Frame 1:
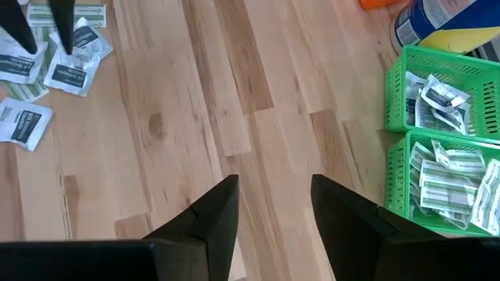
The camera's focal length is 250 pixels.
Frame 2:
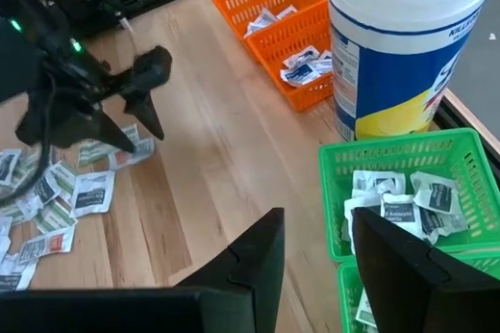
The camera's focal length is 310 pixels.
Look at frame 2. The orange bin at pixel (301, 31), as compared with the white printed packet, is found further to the right in the image.
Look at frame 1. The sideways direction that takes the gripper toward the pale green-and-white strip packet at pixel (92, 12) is left.
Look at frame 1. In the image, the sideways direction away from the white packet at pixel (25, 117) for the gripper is right.
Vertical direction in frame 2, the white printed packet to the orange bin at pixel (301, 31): up.
